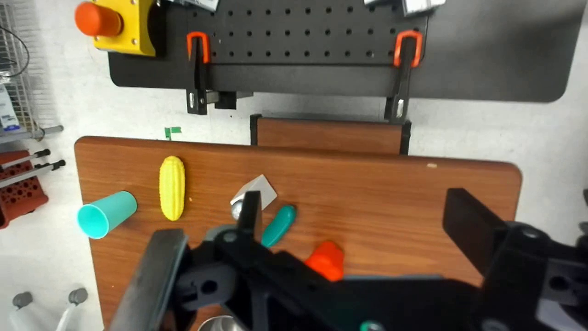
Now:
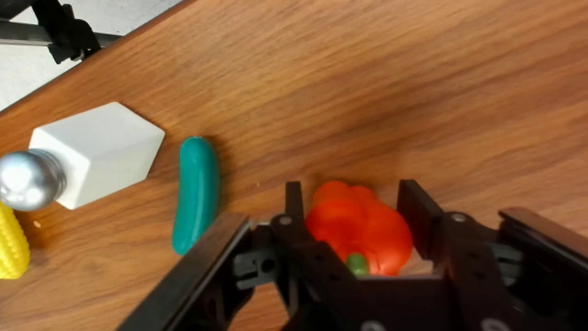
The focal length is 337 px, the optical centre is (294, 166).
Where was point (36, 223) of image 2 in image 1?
[190, 198]
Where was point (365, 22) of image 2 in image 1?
[374, 198]
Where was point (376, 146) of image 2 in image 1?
[358, 240]
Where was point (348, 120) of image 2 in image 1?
[352, 226]
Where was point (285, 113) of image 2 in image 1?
[329, 212]
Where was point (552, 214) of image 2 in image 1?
hidden
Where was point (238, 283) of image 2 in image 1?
on the gripper
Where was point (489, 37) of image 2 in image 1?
[412, 224]
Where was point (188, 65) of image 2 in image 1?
[301, 177]
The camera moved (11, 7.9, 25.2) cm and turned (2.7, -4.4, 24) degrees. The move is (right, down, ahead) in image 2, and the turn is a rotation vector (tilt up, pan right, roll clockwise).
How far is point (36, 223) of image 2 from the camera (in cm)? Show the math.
Same point in image 1: (190, 198)
Lens distortion: small
Without the rotation = (190, 198) rotated by (-2.7, 4.4, -24) degrees = (241, 247)
Shift in x = 241 − 36 = 205 px
Pixels from centre = 241 − 294 = -53 px
Depth = (focal length × move right − pixels from centre × move ahead) / shift = (337 × 11 − (-53) × 25.2) / 205 = (3707 − (-1335.6)) / 205 = 5042.6 / 205 = 24.6 cm
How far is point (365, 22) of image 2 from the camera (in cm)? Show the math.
Same point in image 1: (374, 198)
Lens distortion: small
Without the rotation = (374, 198) rotated by (-2.7, 4.4, -24) degrees = (411, 173)
Shift in y = 173 − 22 = 151 px
Pixels from centre = 173 − 166 = 7 px
Depth = (focal length × move down − pixels from centre × move ahead) / shift = (337 × 7.9 − 7 × 25.2) / 151 = (2662.3 − 176.4) / 151 = 2485.9 / 151 = 16.5 cm
